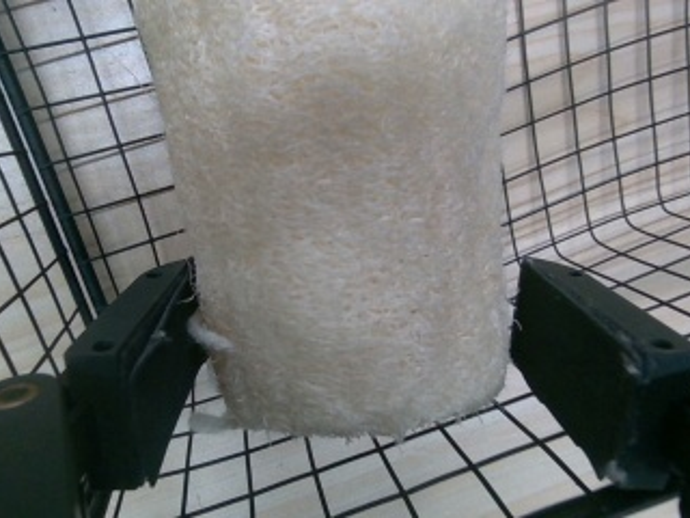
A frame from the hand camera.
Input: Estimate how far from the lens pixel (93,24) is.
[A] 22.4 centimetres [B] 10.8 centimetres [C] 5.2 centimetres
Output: [B] 10.8 centimetres
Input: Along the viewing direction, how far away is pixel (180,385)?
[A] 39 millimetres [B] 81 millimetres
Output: [B] 81 millimetres
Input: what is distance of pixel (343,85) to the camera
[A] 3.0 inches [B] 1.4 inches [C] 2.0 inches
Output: [C] 2.0 inches
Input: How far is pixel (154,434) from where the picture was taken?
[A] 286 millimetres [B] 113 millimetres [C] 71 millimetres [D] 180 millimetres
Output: [C] 71 millimetres
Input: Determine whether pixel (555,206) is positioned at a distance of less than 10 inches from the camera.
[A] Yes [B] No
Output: [A] Yes
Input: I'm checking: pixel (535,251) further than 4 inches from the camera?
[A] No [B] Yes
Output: [B] Yes
